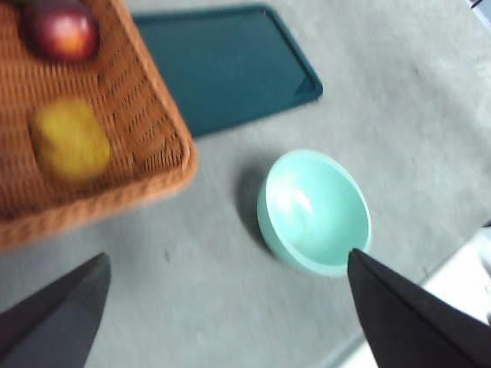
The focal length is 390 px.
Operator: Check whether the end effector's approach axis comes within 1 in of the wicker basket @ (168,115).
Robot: no
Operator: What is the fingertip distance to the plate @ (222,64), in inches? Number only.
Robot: 15.5
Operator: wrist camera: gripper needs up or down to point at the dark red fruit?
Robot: up
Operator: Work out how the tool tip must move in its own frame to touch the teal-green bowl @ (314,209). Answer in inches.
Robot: right 3.7, then down 5.1, then forward 11.6
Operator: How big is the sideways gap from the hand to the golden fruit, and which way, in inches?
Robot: left 4.9
